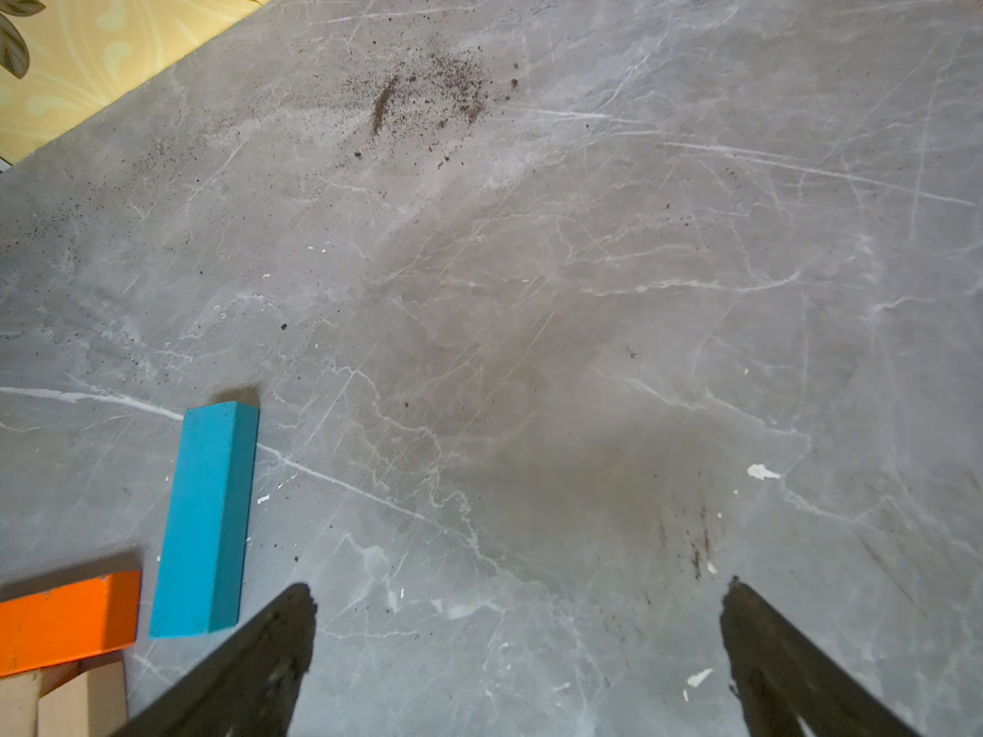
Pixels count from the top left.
Operator: What's the blue block near (x=207, y=516)'s width?
[1] 1.4 inches [2] 2.9 inches
Robot: [1] 1.4 inches
